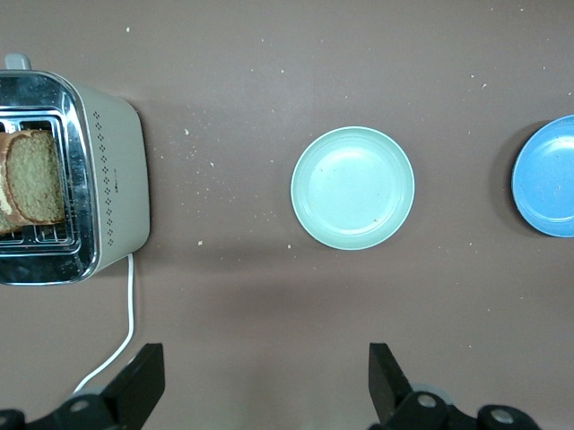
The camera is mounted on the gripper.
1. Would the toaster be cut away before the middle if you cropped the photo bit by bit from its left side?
yes
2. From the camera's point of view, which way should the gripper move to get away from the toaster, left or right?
right
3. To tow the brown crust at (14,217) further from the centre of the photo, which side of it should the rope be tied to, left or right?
left
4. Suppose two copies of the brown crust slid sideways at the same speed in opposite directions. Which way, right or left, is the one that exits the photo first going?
left
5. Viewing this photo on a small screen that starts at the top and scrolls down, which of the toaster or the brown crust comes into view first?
the toaster
